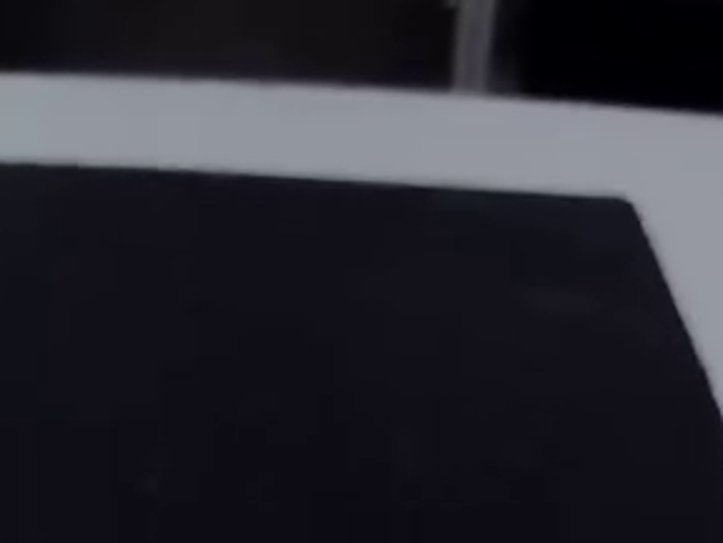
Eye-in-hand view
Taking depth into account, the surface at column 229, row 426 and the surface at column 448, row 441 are 4 in apart.
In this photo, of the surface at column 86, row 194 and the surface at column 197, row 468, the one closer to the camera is the surface at column 197, row 468.
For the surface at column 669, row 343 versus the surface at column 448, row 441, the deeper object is the surface at column 669, row 343.
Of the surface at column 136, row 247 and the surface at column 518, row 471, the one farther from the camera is the surface at column 136, row 247.
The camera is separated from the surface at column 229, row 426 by 23 in.
